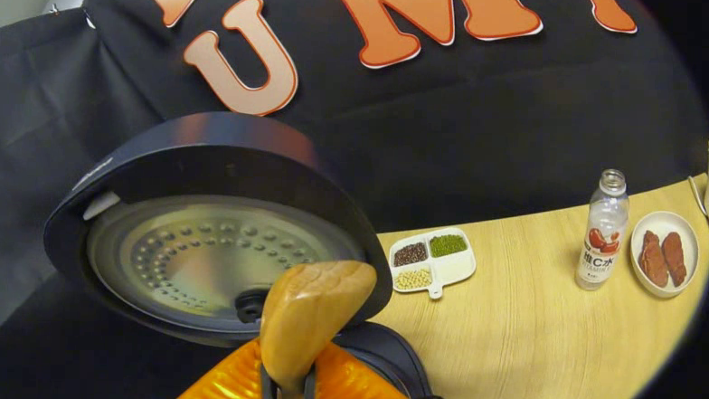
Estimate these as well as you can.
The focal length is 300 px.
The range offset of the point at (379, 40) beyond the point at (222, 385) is 39.4 centimeters.
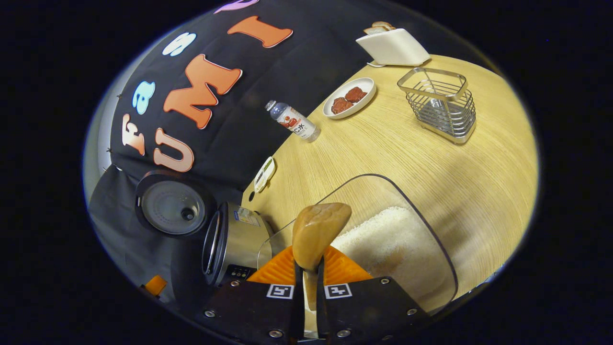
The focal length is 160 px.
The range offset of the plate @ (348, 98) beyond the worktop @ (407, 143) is 19.9 centimeters.
